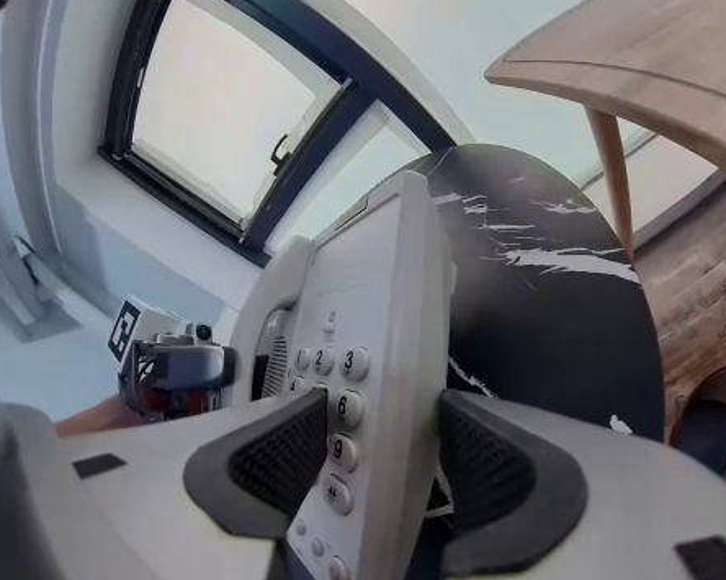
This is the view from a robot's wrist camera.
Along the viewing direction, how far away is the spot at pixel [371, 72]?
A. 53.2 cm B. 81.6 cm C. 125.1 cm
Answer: A
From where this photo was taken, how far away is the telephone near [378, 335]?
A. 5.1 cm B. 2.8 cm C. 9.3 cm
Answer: C
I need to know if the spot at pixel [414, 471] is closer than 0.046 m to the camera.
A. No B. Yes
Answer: A
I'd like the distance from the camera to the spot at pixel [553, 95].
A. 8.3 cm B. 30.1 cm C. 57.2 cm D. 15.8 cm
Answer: D
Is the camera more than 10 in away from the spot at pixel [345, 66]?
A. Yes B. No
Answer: A
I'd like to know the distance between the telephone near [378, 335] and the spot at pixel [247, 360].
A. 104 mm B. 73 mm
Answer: A
